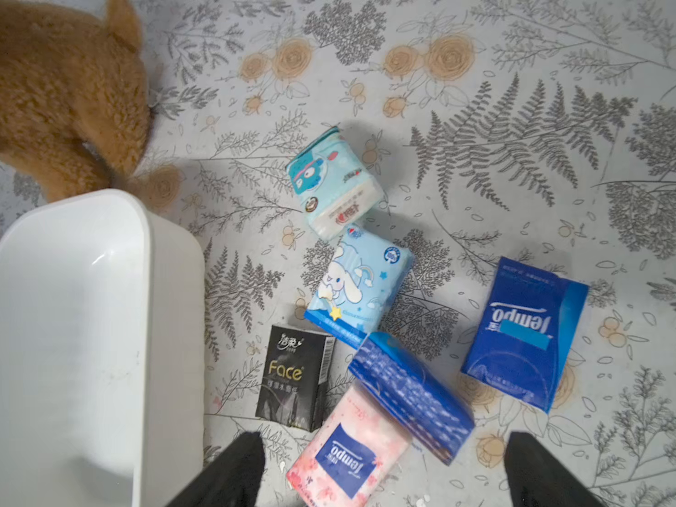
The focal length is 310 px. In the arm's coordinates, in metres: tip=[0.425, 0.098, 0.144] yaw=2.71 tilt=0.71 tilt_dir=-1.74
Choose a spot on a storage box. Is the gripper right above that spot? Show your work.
Storage box: pixel (59, 356)
Going straight down, the gripper lands at: (416, 405)
Offset right in the image ≈ -0.332 m
Offset up in the image ≈ 0.019 m
Image right, in the arm's axes = (cos(yaw), sin(yaw)) = (cos(2.71), sin(2.71)) = (-0.908, 0.418)
Image up, in the arm's axes = (-sin(yaw), cos(yaw)) = (-0.418, -0.908)
Move = offset right × image right + offset up × image up = -0.332 × (-0.908, 0.418) + 0.019 × (-0.418, -0.908) = (0.294, -0.156) m
New position = tip + move = (0.425, 0.098) + (0.294, -0.156) = (0.719, -0.058) m
Length of the move = √(0.294² + (-0.156)²) = 0.333 m
Lined up (within 0.02 m)? 0.333 ≥ 0.02, so no
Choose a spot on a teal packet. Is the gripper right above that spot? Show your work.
Teal packet: pixel (332, 182)
Going straight down, the gripper lands at: (416, 405)
Offset right in the image ≈ -0.055 m
Offset up in the image ≈ 0.130 m
Image right, in the arm's axes = (cos(yaw), sin(yaw)) = (cos(2.71), sin(2.71)) = (-0.908, 0.418)
Image up, in the arm's axes = (-sin(yaw), cos(yaw)) = (-0.418, -0.908)
Move = offset right × image right + offset up × image up = -0.055 × (-0.908, 0.418) + 0.130 × (-0.418, -0.908) = (-0.004, -0.141) m
New position = tip + move = (0.425, 0.098) + (-0.004, -0.141) = (0.421, -0.043) m
Length of the move = √((-0.004)² + (-0.141)²) = 0.141 m
Lined up (within 0.02 m)? 0.141 ≥ 0.02, so no
